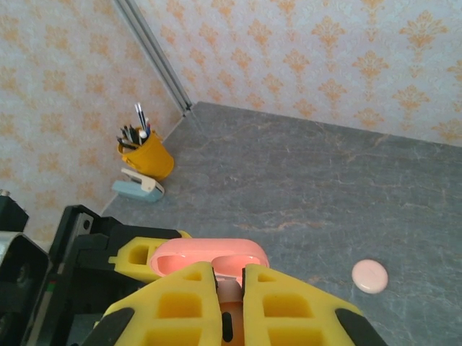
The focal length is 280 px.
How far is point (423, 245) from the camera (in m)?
0.437
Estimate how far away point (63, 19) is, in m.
0.619
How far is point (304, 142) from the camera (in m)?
0.646
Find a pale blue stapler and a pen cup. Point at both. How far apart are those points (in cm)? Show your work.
Pale blue stapler: at (143, 187), depth ≈ 67.6 cm
Pen cup: at (151, 158), depth ≈ 68.1 cm
Offset across the image ≈ 7.2 cm
Depth offset = 68.1 − 67.6 = 0.5 cm
Straight-line distance = √(offset across the image² + depth offset²) = √(7.2² + 0.5²) = 7.2 cm
